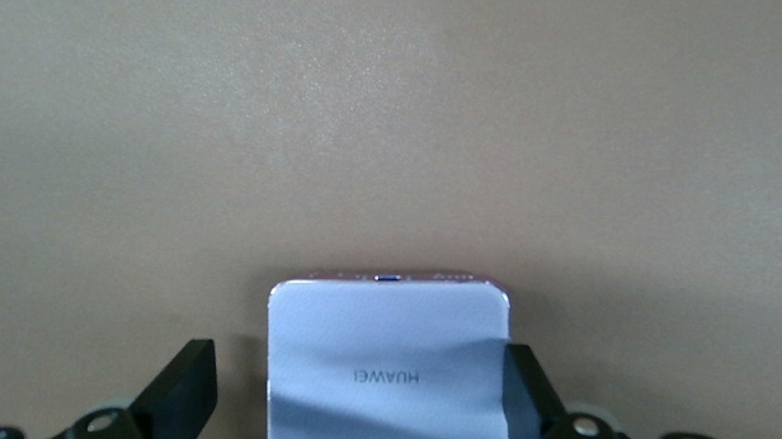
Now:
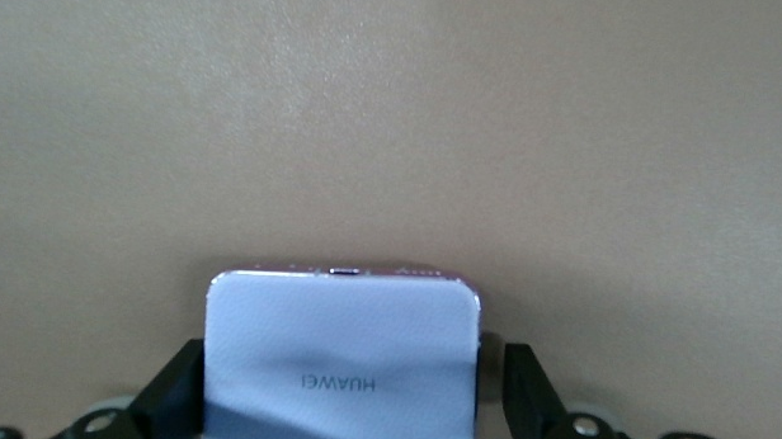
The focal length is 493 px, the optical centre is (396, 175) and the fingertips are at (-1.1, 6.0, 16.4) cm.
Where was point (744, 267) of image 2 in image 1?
[758, 246]
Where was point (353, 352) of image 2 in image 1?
[399, 349]
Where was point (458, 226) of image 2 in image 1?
[482, 229]
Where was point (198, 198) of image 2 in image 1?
[250, 223]
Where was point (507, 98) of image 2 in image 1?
[516, 109]
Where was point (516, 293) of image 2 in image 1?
[539, 286]
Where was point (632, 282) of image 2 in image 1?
[649, 268]
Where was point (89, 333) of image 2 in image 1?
[168, 346]
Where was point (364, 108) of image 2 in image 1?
[388, 131]
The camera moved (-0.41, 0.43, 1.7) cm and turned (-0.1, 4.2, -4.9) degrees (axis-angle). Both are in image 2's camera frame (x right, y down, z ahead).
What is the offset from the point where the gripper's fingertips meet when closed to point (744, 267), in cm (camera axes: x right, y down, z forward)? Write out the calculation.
Match in image 1: (758, 246)
Lens distortion: small
Without the rotation = (758, 246) rotated by (0.1, -4.2, 4.9) degrees = (698, 269)
Disparity in x = 698 - 744 = -46 px
Pixels from centre = 698 - 396 = 302 px
Depth = (focal length * move right - pixels from centre * move ahead) / disparity = (493 * (-0.41) - 302 * 1.7) / (-46) = (-202.13 - 513.4) / (-46) = -715.53 / (-46) = 15.6 cm
Right of the camera: about 11.2 cm
Down from the camera: about 2.9 cm
From the fingertips = (right, down, depth) - fingertips = (11.2, 2.9, 15.6) - (-1.1, 6.0, 16.4) = (12.3, -3.1, -0.8) cm
Between the fingers? no
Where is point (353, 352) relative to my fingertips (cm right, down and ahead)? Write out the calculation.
Match in image 1: (399, 349)
Lens distortion: small
Without the rotation = (399, 349) rotated by (0.1, -4.2, 4.9) degrees = (348, 347)
Disparity in x = 348 - 353 = -5 px, too small to triangulate
Depth by eye: about 12.9 cm
Right of the camera = (x - centre x) * depth / focal length = (353 - 396) * 12.9 / 493 = -1.1 cm
Down from the camera = (y - centre y) * depth / focal length = (352 - 175) * 12.9 / 493 = 4.6 cm
From the fingertips = (right, down, depth) - fingertips = (-1.1, 4.6, 12.9) - (-1.1, 6.0, 16.4) = (0.0, -1.4, -3.5) cm
Between the fingers? maybe
